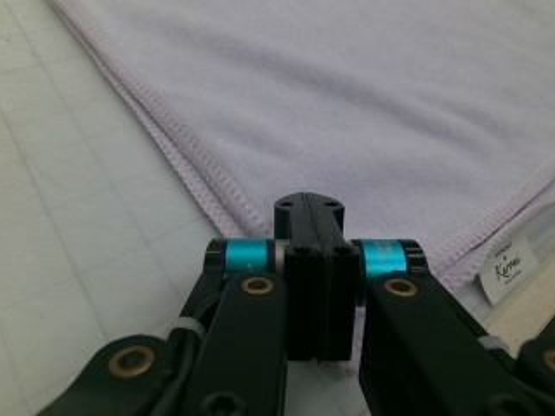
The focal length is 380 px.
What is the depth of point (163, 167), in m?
0.130
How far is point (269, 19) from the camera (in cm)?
19.8
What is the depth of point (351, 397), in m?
0.094
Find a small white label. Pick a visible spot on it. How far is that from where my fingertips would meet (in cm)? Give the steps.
Where the fingertips would meet: at (301, 233), depth ≈ 11.4 cm
Small white label: at (509, 264), depth ≈ 12.8 cm
Forward = object depth − fingertip depth = 12.8 − 11.4 = 1.4 cm
Right of the fingertips ≈ 7.3 cm
Down from the fingertips ≈ 1.2 cm
Total distance = √(forward² + right² + down²) = √(1.4² + 7.3² + 1.2²) = 7.5 cm
